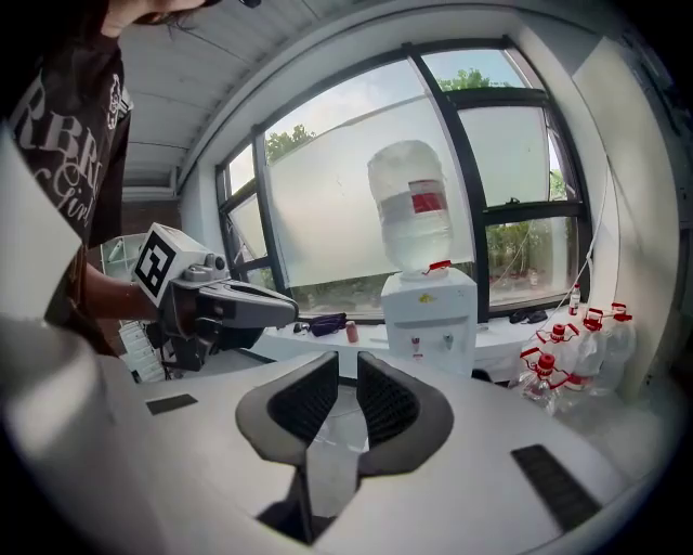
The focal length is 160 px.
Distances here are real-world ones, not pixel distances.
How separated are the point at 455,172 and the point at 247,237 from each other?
2182mm

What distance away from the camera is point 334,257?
1.35 metres

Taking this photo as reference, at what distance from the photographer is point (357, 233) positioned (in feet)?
4.01

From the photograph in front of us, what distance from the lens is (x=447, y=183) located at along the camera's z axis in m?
0.90

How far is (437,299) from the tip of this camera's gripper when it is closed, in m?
0.46

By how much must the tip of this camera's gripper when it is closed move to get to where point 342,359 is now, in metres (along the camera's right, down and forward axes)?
(-0.030, 0.556, 0.975)

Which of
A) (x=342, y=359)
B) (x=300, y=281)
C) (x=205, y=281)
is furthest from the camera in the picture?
(x=300, y=281)

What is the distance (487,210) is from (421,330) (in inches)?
34.22

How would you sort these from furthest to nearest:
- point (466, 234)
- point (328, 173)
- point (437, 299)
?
point (328, 173) > point (466, 234) > point (437, 299)

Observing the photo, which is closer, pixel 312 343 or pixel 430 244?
pixel 430 244

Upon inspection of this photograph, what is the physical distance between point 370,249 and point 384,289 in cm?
68.4

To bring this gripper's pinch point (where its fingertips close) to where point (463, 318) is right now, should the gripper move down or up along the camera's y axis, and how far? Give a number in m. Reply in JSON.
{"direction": "down", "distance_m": 0.091}

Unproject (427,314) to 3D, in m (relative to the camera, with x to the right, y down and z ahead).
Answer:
(0.256, 0.134, 0.490)

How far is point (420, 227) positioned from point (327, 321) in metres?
1.07

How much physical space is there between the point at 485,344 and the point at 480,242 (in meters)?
0.59

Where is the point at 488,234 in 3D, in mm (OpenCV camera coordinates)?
(939, -258, 879)

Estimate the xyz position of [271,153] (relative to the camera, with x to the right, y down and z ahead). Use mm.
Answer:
(-811, -1271, 1414)

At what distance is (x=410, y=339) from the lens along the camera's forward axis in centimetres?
53.4

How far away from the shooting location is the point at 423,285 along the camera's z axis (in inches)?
19.60

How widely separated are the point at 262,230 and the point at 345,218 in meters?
0.92

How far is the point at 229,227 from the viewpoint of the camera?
191.8cm

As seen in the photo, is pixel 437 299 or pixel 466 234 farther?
pixel 466 234

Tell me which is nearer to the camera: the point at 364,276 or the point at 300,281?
the point at 364,276

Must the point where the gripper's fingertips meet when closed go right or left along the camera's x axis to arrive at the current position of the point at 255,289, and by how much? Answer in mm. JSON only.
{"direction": "left", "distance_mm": 116}

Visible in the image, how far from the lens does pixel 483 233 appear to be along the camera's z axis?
31.86 inches

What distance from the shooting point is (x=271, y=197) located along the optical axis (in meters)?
1.51

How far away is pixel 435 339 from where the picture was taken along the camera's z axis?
19.81 inches
